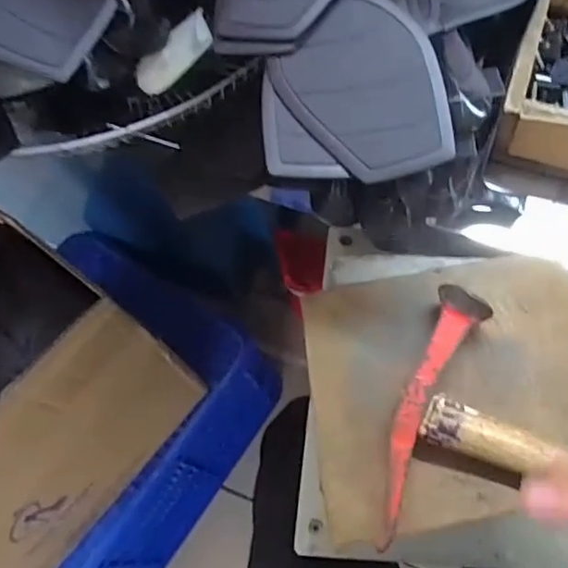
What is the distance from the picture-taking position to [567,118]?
376mm

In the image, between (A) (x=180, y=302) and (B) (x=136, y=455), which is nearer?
(B) (x=136, y=455)

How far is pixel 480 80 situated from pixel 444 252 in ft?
0.475

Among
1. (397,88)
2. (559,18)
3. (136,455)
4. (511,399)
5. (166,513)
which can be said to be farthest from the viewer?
(166,513)

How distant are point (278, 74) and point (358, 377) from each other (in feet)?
0.618

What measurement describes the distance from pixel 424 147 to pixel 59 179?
0.858m

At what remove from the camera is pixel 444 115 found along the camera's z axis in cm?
29.2

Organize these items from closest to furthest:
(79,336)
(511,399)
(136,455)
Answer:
(511,399) < (79,336) < (136,455)

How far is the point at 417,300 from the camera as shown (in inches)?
14.72

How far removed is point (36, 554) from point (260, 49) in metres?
0.697

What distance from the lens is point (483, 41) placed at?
476 millimetres

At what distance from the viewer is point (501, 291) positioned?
364 millimetres

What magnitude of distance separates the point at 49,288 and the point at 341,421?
52.2 cm

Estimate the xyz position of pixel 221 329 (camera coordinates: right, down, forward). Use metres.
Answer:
(-0.092, 0.069, 0.955)

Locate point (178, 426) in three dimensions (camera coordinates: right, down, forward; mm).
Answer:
(-144, 201, 889)

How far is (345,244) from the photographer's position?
22.16 inches

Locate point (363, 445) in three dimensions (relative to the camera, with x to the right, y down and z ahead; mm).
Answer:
(49, 95, 351)

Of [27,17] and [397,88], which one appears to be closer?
[397,88]

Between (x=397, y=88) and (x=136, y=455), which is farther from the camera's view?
(x=136, y=455)

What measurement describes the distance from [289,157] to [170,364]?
512mm

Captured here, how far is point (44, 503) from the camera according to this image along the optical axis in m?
0.727

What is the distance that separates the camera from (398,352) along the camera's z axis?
0.367 meters

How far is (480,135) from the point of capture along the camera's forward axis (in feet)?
1.301
